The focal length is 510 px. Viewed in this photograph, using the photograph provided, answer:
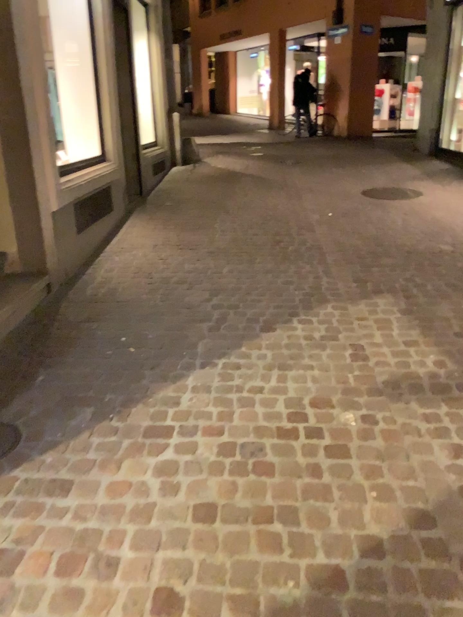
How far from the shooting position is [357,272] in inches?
151

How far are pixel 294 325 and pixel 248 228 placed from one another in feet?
6.98

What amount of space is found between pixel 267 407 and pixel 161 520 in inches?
29.7

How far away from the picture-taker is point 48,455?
2010 mm

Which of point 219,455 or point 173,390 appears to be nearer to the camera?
point 219,455

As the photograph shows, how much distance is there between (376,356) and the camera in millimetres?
2678

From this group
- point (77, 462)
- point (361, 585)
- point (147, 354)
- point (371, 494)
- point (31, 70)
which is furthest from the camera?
point (31, 70)

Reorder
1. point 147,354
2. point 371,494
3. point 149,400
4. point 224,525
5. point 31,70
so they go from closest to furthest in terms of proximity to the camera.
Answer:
point 224,525 < point 371,494 < point 149,400 < point 147,354 < point 31,70

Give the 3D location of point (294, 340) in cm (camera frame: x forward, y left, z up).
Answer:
(287, -36, -22)

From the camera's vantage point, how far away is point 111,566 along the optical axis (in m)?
1.54

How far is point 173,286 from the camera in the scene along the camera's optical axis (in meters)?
3.62

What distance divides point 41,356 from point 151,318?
71cm

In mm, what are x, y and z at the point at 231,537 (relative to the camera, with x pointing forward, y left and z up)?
(1628, -3, -755)

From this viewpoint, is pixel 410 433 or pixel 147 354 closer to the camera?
pixel 410 433

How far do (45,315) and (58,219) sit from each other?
78 centimetres

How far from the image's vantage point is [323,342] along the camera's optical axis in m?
2.84

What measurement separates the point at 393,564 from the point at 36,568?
42.5 inches

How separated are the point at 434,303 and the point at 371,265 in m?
0.80

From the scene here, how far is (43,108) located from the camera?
331 cm

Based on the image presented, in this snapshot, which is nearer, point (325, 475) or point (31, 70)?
point (325, 475)

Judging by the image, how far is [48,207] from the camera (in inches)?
132

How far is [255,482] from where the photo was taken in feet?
6.08

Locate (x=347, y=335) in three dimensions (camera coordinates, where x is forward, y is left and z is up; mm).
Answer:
(2912, -669, -191)
